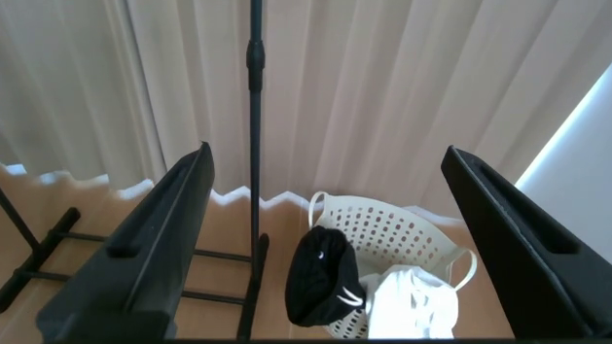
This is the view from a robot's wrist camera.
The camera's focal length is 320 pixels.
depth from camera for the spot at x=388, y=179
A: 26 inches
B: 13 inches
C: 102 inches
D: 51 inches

D

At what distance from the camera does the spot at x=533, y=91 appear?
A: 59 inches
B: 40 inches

B

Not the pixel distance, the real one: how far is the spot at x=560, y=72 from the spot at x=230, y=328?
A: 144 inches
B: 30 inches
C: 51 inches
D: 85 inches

C

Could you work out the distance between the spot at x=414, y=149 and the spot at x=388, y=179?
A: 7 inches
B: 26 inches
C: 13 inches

A

